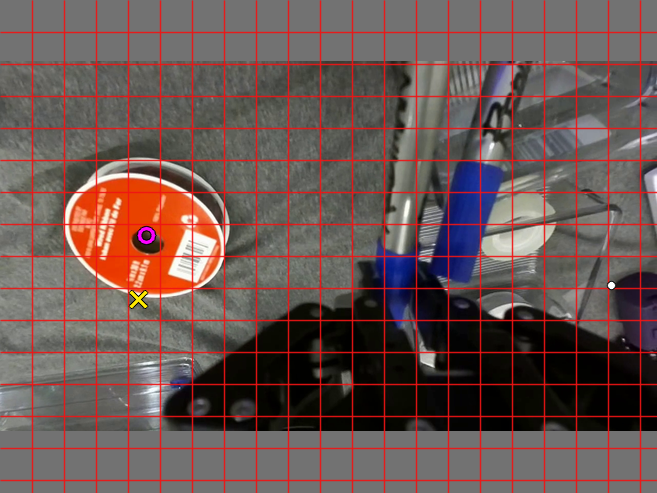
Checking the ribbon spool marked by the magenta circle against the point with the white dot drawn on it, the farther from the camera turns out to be the point with the white dot drawn on it.
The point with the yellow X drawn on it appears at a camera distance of 316 millimeters.
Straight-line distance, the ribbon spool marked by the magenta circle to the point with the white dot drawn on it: 405 millimeters.
